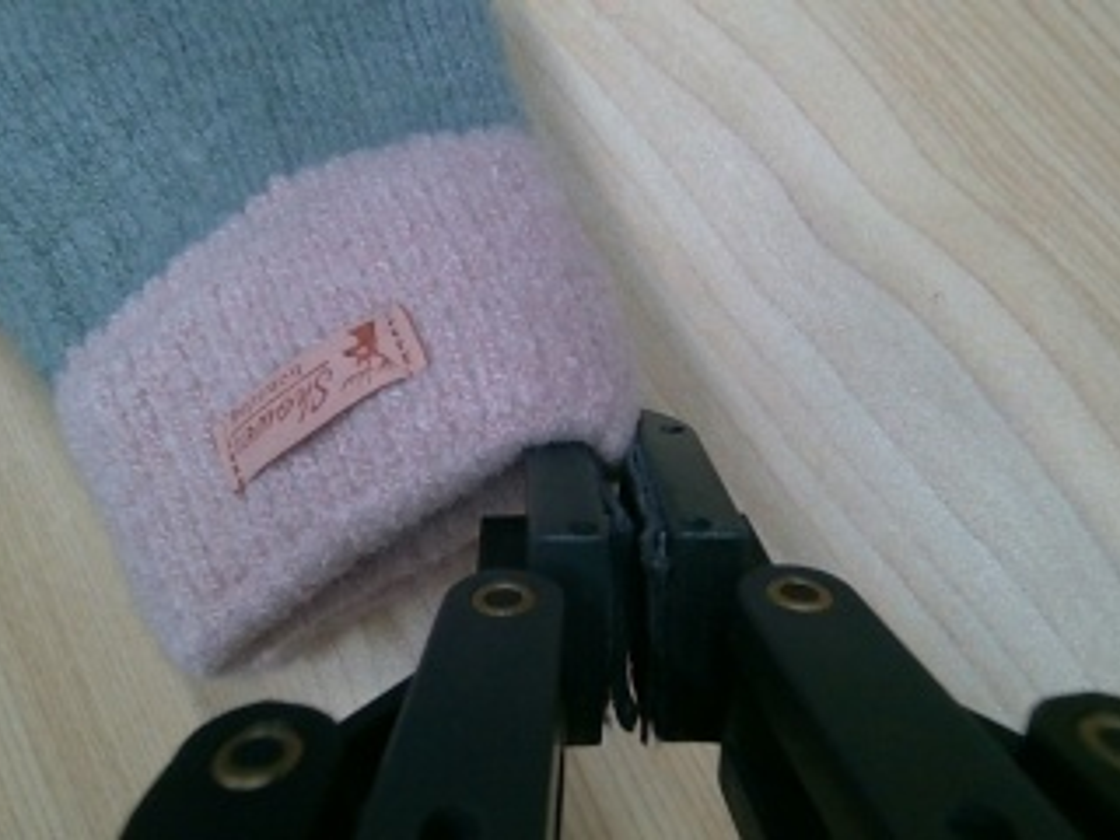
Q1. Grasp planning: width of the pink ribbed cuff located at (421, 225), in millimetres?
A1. About 92 millimetres.

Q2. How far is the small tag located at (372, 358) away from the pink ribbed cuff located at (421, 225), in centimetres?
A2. About 2.6 centimetres.

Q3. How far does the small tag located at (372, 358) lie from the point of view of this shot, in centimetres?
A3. About 9.7 centimetres.

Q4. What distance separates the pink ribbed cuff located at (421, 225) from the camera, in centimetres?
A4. About 11.3 centimetres.

